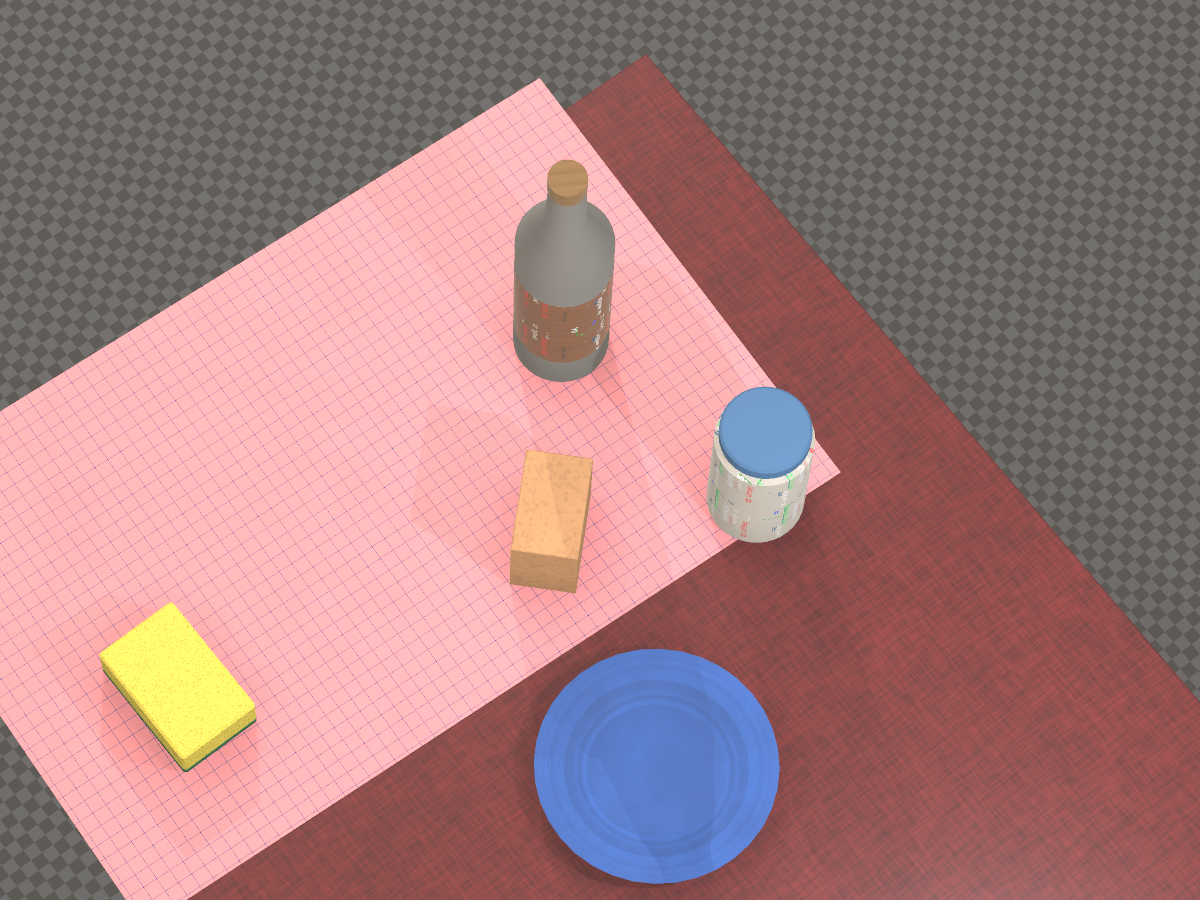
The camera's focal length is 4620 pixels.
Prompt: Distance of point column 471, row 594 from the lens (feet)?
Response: 11.7 ft.

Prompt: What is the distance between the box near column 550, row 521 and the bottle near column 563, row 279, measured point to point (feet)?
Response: 0.6 ft.

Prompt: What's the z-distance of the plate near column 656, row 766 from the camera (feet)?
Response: 11.6 ft.

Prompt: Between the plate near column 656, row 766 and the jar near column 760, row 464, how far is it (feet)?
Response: 0.8 ft.

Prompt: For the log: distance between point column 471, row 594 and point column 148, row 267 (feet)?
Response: 2.9 ft.

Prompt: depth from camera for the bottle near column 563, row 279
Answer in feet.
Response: 11.4 ft.

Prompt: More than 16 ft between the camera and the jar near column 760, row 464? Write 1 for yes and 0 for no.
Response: 0

